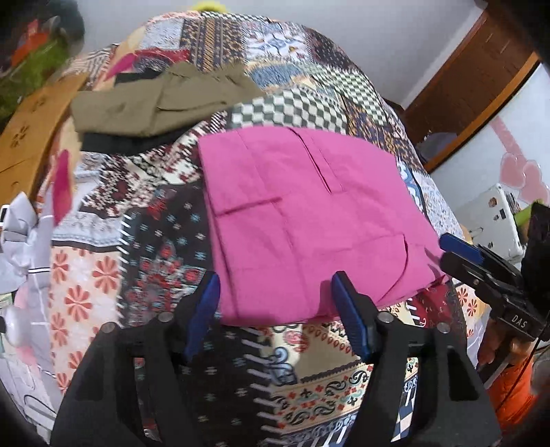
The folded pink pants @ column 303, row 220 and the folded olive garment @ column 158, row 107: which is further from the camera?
folded olive garment
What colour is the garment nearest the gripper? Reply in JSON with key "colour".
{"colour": "pink"}
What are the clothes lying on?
A patterned patchwork cover
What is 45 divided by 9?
Five
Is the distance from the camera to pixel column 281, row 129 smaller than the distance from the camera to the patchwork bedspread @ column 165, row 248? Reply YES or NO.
NO
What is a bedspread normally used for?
It is used to cover a bed.
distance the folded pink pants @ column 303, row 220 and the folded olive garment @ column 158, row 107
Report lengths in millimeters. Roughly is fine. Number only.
309
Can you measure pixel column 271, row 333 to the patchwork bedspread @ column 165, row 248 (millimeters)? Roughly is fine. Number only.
109
